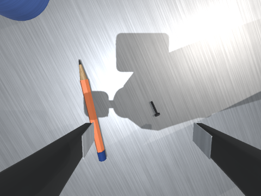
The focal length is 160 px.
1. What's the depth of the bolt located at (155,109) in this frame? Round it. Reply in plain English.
The camera is separated from the bolt located at (155,109) by 20cm.
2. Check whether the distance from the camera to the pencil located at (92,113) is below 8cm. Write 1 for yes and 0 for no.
0
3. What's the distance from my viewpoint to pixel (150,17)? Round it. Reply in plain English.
Seen from the camera, pixel (150,17) lies at a depth of 19cm.
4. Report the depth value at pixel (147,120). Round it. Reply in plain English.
From the viewpoint of this photo, pixel (147,120) is 21cm away.
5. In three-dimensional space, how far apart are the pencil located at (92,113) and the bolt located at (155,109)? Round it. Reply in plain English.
The straight-line distance between the pencil located at (92,113) and the bolt located at (155,109) is 8cm.
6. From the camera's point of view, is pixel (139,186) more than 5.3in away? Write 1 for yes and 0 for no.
1
